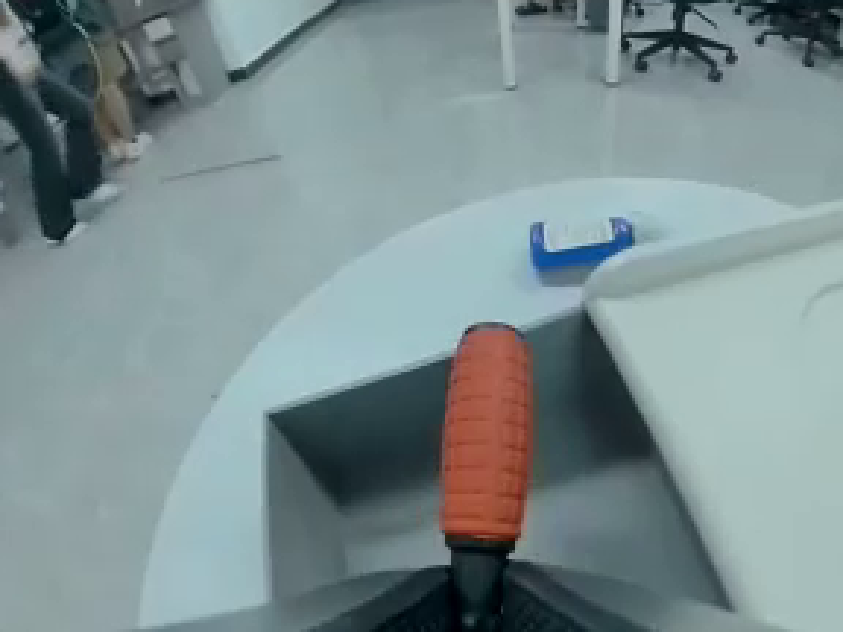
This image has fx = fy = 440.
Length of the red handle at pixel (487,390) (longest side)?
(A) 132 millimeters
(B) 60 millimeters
B

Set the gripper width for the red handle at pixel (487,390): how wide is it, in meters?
0.024 meters

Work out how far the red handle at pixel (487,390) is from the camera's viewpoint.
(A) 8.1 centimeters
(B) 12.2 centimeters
B

